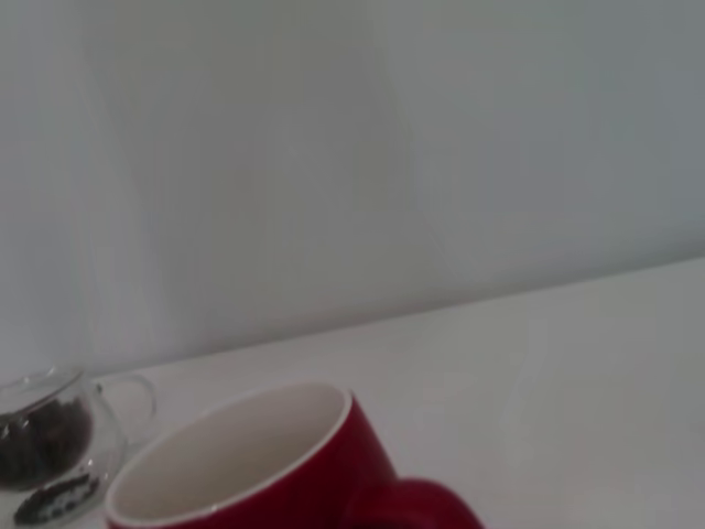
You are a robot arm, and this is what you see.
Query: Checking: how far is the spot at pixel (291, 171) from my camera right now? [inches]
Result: 22.6 inches
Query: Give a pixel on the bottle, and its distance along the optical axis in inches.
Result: Not in view
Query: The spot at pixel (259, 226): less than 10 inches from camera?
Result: No
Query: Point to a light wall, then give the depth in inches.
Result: (386, 154), 21.7 inches
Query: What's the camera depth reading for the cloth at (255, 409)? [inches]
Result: Not in frame
